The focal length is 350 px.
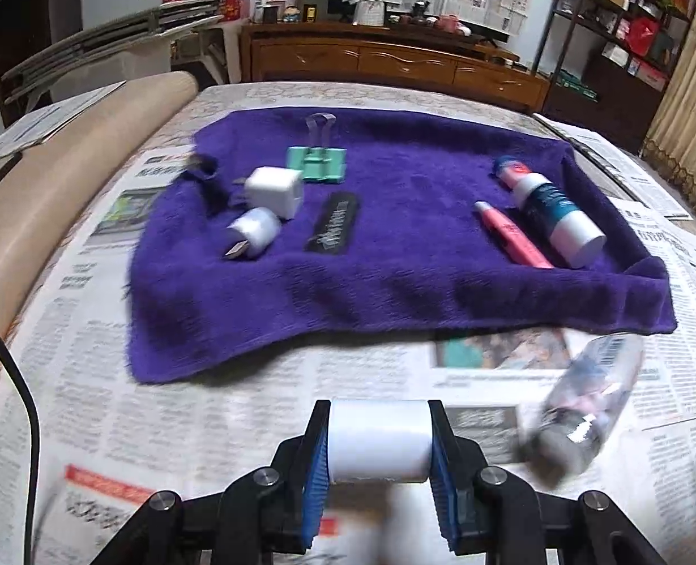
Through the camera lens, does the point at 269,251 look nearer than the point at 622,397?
No

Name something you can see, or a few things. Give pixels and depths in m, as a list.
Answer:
- pink highlighter (514, 235): 0.209 m
- white charger (274, 191): 0.203 m
- black stick (334, 223): 0.201 m
- purple towel (412, 280): 0.151 m
- white-blue bottle (559, 212): 0.205 m
- green binder clip (317, 161): 0.248 m

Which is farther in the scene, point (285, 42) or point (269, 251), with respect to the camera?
point (285, 42)

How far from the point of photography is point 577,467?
0.365 feet

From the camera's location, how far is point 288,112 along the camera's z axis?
0.279m

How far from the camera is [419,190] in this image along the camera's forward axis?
0.252 metres

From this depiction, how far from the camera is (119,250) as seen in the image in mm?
203

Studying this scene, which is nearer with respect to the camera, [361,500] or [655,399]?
[361,500]

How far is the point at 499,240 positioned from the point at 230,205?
183 millimetres

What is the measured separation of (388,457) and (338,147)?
0.263m

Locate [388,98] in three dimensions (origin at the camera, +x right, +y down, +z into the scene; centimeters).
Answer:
(5.0, -25.5, 43.0)

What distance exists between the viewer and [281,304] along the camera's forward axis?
14.4cm

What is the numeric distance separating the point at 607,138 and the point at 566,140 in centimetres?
229.4

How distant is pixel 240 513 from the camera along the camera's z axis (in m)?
0.059

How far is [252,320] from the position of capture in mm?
137

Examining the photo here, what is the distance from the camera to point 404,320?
0.522 ft

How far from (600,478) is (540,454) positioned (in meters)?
0.041

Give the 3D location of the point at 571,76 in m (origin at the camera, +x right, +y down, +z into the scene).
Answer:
(1.420, -1.442, 1.665)
